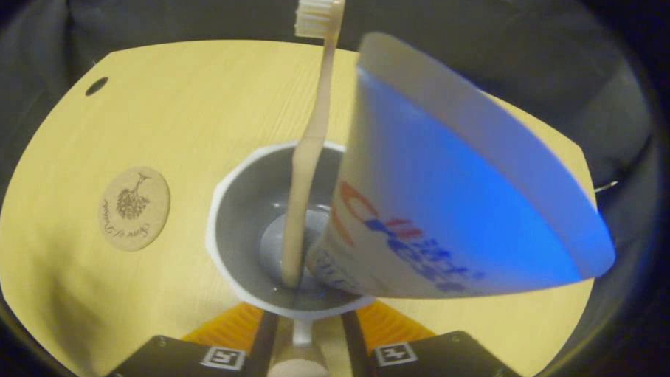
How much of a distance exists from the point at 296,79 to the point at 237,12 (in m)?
0.228

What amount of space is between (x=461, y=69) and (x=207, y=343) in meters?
0.459

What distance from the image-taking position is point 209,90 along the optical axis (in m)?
0.239

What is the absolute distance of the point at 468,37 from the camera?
24.4 cm

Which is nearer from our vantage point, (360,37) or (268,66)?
(268,66)

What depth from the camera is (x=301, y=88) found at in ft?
0.839

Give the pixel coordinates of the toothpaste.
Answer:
(460, 206)

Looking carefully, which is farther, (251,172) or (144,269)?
(144,269)

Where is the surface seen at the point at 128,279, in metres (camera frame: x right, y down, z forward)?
(-0.181, 0.096, 0.135)

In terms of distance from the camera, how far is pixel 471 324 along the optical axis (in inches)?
6.18

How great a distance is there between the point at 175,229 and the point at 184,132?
11.9 cm

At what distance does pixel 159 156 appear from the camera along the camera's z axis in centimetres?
19.2

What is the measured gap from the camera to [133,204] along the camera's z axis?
6.46 inches

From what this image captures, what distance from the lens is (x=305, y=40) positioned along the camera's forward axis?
0.324m

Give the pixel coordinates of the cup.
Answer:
[246,236]

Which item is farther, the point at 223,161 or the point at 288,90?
the point at 288,90

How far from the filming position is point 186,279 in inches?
5.90

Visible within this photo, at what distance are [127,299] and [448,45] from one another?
1.755 ft

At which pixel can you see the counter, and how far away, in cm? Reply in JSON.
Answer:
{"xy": [188, 97], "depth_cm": 23.1}

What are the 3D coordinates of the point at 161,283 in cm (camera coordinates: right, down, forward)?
(-14.0, 9.2, 14.3)
